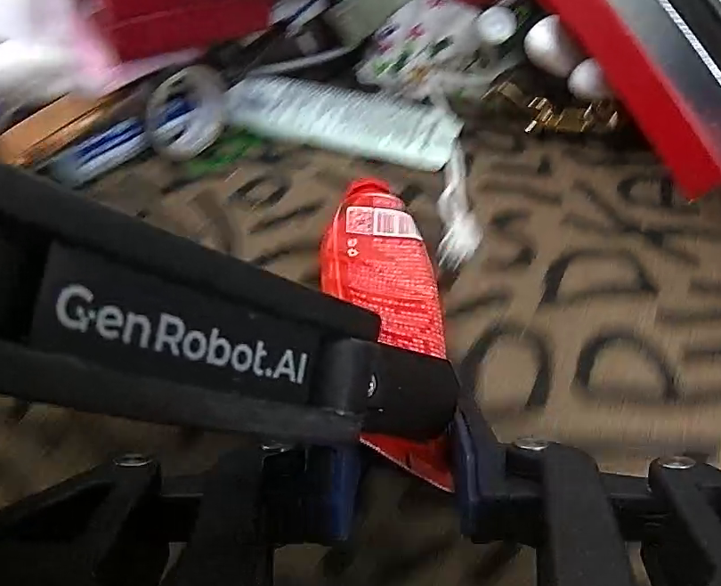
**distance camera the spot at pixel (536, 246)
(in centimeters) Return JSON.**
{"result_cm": 22.0}

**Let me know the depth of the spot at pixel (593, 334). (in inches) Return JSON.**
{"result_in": 7.4}

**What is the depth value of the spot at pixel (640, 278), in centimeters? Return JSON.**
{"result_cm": 20.6}

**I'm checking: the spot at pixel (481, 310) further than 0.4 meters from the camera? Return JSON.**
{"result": false}

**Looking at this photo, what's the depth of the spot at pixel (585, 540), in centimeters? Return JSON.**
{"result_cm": 7.1}

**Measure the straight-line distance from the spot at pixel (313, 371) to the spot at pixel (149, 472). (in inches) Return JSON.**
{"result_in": 1.2}

